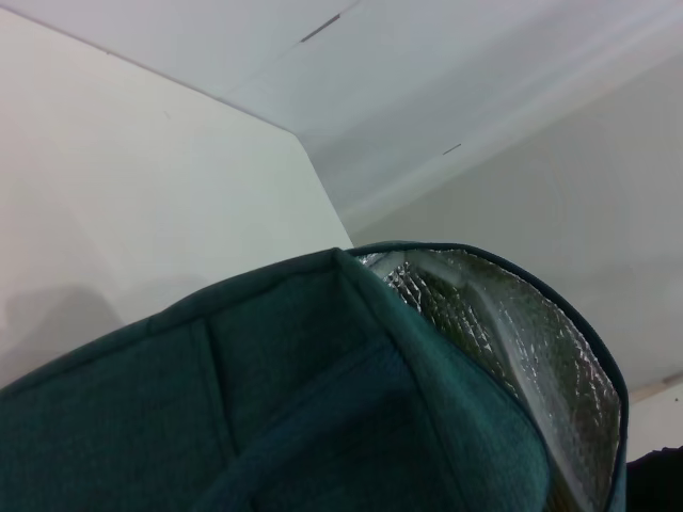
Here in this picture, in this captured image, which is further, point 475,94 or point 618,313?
point 618,313

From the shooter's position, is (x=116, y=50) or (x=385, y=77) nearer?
(x=116, y=50)

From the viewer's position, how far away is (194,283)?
46.1cm

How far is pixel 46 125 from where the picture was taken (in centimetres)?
39.3

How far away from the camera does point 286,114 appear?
760 millimetres

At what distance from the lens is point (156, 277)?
0.42 meters

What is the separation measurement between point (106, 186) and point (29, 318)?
0.427ft

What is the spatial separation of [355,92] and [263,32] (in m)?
0.24

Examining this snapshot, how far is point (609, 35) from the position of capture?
1.04 meters

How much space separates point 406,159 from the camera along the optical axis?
119.1cm

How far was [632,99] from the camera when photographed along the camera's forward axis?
1.43 metres

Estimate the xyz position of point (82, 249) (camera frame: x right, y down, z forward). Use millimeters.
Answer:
(-143, -6, 371)

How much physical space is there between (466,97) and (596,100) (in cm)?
58.5

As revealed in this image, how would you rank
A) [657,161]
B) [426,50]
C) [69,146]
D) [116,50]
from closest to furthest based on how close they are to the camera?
[69,146] → [116,50] → [426,50] → [657,161]

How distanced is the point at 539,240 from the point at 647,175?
265 millimetres

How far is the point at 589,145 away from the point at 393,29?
3.083 ft

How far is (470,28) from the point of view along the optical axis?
0.76m

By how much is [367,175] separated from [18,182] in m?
0.87

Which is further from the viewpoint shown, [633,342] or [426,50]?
[633,342]

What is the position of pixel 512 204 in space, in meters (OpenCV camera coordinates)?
(0.413, -0.128, 1.516)

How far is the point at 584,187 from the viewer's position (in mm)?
1479

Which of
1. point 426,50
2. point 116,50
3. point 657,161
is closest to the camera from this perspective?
point 116,50

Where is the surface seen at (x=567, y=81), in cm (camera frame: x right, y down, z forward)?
(42.2, -32.4, 119.3)
